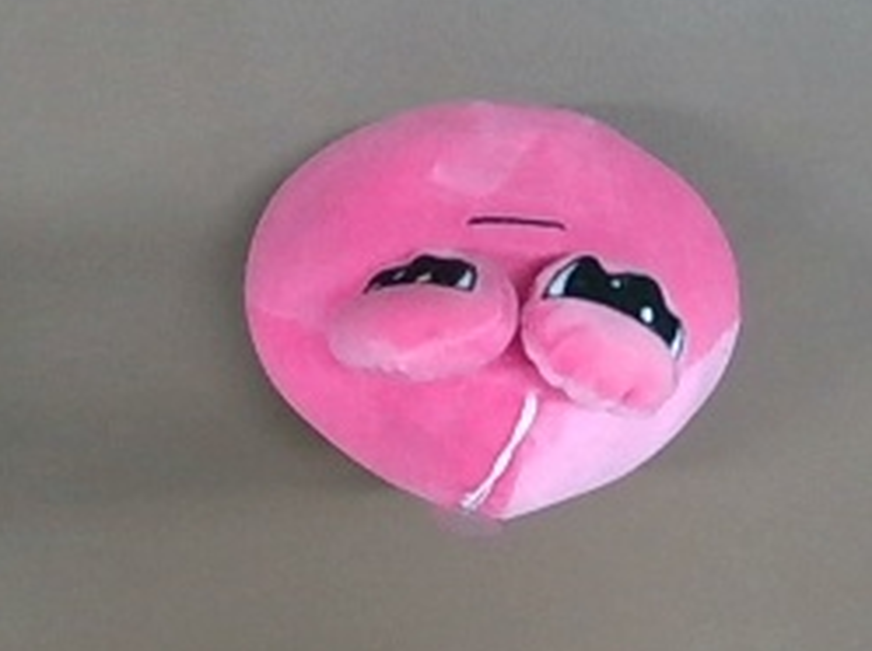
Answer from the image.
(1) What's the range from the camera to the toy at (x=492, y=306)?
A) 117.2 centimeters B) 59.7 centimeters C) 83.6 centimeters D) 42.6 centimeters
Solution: D) 42.6 centimeters
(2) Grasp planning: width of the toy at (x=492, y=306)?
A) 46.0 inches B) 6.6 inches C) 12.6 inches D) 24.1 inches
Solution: B) 6.6 inches
